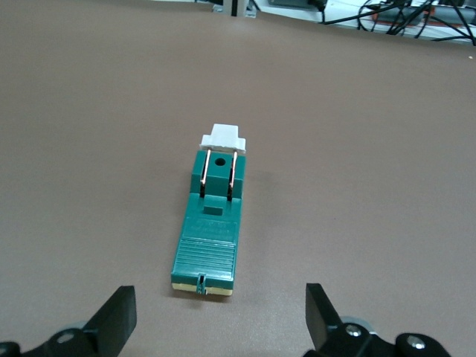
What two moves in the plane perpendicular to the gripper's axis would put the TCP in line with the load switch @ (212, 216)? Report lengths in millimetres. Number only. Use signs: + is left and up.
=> [+11, +31]
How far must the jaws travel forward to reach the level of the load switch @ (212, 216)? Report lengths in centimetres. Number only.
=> 5.8
